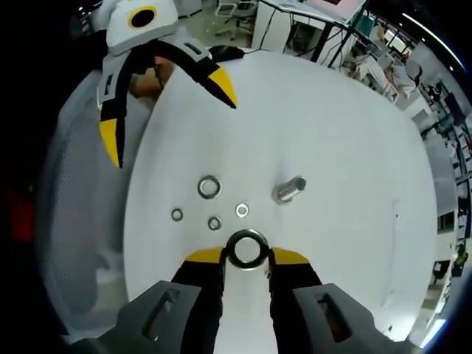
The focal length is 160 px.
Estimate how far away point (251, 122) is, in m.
0.261
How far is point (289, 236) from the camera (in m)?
0.212
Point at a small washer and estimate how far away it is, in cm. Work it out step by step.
Position in the image: (209, 178)
Endpoints: (209, 175), (209, 198)
Span in pixels = 198 - 175 = 23 px
True span ≈ 3.5 cm
Distance from the camera = focal length · true span / span in pixels = 160 · 3.5 / 23 = 24.3 cm
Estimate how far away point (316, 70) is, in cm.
34.4
